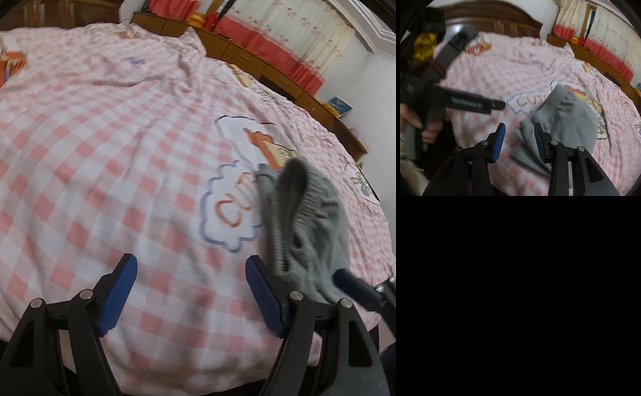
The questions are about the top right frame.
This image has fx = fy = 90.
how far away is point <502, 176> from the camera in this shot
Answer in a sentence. The z-distance from the camera to point <502, 176> is 4.8 in.
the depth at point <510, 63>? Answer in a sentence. The distance between the lens and point <510, 63> is 17.2 in.
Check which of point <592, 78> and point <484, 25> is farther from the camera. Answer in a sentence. Of point <592, 78> and point <484, 25>, the more remote from the camera is point <484, 25>.
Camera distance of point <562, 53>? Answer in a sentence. Point <562, 53> has a depth from the camera of 35.0 in.
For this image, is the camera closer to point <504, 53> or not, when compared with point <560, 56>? yes
